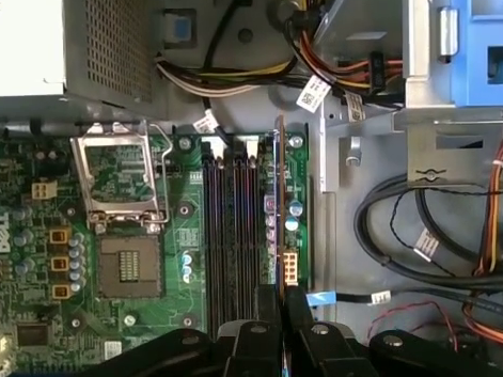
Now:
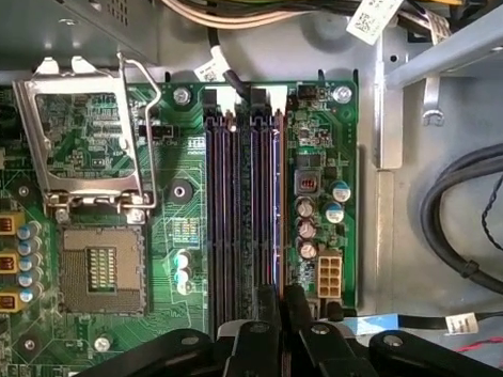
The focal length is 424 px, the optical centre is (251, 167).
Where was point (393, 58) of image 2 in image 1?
[331, 115]
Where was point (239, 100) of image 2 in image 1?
[225, 147]
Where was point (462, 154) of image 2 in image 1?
[382, 180]
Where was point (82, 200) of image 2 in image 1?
[116, 217]
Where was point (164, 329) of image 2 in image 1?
[174, 310]
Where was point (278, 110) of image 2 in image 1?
[252, 155]
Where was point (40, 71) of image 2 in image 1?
[89, 131]
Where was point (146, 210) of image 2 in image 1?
[161, 224]
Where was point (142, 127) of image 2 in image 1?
[159, 166]
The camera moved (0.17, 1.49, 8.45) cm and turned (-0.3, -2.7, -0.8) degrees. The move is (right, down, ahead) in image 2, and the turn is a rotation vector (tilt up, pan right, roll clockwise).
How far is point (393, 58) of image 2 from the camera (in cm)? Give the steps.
In image 1: (331, 115)
Lens distortion: small
Without the rotation = (331, 115) rotated by (0.3, 2.7, 0.8) degrees = (353, 113)
Shift in y = 113 - 58 = 55 px
Pixels from centre = 113 - 167 = -54 px
Depth = (focal length * move down - pixels from centre * move ahead) / shift = (424 * 1.49 - (-54) * 8.45) / 55 = (631.76 - (-456.3)) / 55 = 1088.06 / 55 = 19.8 cm
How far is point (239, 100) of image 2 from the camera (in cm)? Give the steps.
In image 1: (225, 147)
Lens distortion: small
Without the rotation = (225, 147) rotated by (0.3, 2.7, 0.8) degrees = (245, 145)
Shift in y = 145 - 100 = 45 px
Pixels from centre = 145 - 167 = -22 px
Depth = (focal length * move down - pixels from centre * move ahead) / shift = (424 * 1.49 - (-22) * 8.45) / 45 = (631.76 - (-185.9)) / 45 = 817.66 / 45 = 18.2 cm
